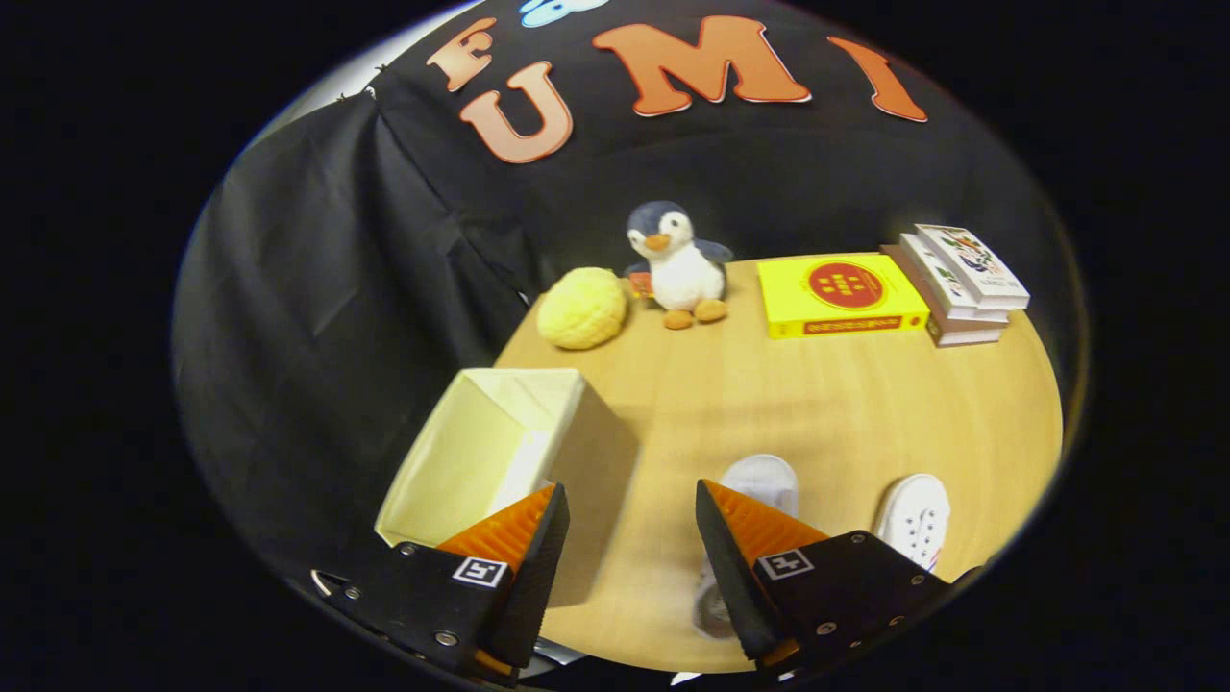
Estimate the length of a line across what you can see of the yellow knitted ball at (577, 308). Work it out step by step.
Physical size ≈ 14.7 cm
Edge pixels: (539, 308), (626, 308)
Apparent size = 626 - 539 = 87 px
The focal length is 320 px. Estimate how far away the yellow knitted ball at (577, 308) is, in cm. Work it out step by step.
Depth = focal length · physical size / apparent size = 320 · 14.7 / 87 = 54.1 cm
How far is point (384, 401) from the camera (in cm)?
71.8
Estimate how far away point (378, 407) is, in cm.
69.5
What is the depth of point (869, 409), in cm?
28.5
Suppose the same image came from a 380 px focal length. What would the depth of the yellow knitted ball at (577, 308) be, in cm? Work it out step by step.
Depth = focal length · physical size / apparent size = 380 · 14.7 / 87 = 64.2 cm
